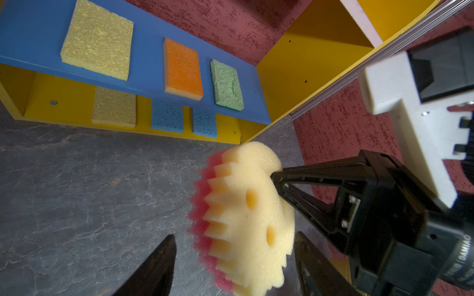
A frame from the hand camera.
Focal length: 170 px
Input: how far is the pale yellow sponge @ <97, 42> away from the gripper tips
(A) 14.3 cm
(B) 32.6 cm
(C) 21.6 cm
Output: B
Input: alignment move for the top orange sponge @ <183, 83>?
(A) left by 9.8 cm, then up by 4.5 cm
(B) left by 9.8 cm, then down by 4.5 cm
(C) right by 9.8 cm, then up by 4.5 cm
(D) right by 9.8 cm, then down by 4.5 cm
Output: A
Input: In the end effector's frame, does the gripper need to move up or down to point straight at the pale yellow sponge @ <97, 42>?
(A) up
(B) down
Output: A
